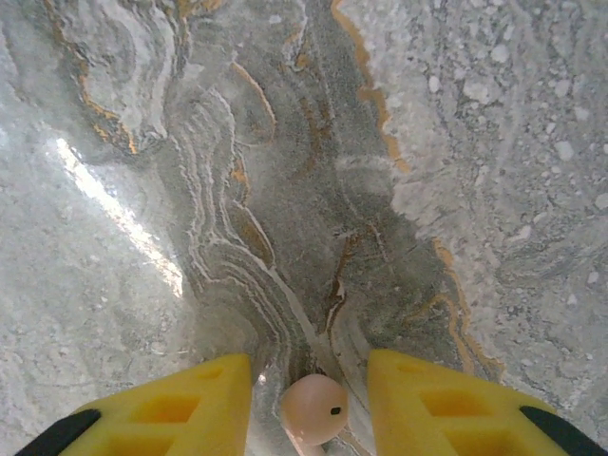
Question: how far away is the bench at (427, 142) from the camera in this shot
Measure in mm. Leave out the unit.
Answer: 77

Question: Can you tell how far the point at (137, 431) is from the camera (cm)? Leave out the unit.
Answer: 5.8

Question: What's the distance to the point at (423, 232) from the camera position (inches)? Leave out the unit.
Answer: 3.3

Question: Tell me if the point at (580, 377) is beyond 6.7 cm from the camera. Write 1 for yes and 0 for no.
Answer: 1

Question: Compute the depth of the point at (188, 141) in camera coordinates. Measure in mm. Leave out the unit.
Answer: 78

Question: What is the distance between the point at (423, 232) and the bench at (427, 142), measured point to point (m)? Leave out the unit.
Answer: 0.020

